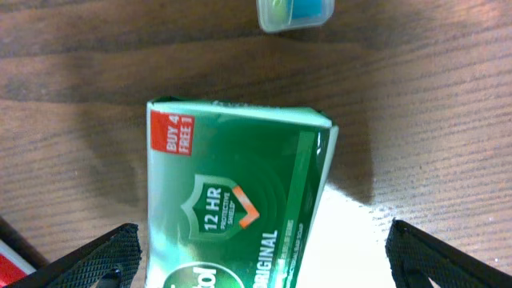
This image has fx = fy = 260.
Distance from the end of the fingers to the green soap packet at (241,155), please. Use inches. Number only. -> 1.5
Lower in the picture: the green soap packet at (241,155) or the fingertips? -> the fingertips
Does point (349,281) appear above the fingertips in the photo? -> no
